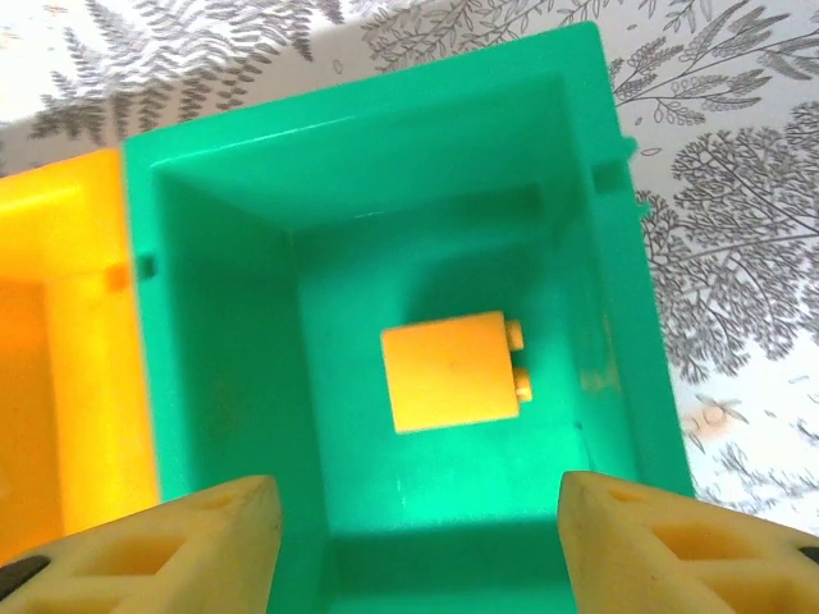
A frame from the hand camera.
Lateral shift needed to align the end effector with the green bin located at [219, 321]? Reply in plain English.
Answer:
Something like 5.4 cm left.
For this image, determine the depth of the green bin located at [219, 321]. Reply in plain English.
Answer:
13.7 cm or so.
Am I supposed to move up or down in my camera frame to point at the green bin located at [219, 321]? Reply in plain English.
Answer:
Up, in its own frame.
